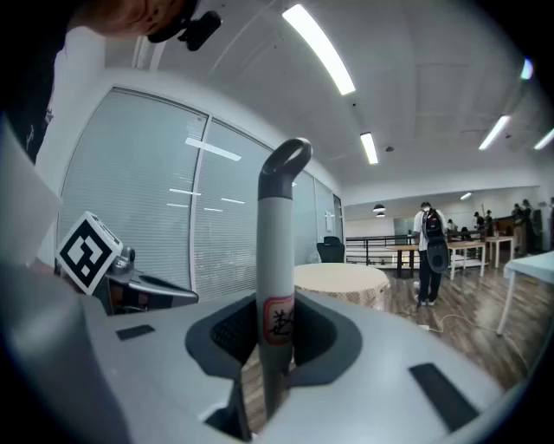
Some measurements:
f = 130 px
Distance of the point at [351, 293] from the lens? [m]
Maybe 0.732 m.
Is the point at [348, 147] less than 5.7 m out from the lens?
yes
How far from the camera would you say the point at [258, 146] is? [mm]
1548 mm.
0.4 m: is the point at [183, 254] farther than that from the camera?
yes
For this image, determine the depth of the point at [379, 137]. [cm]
About 242.7 cm from the camera.
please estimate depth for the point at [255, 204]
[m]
The camera is 1.460 m from the point at [255, 204].
